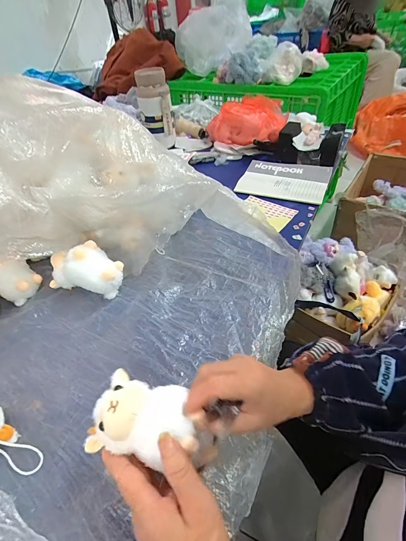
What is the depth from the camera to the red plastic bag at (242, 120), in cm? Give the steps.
Opposite edges: (206, 127), (288, 116)
True span parallel to the image plane ≈ 24.4 cm
Span in pixels = √((288 - 206)² + (127 - 116)²) = 83 px
Focal length ≈ 290 px
Depth = focal length × true span / span in pixels = 290 × 24.4 / 83 = 85.3 cm
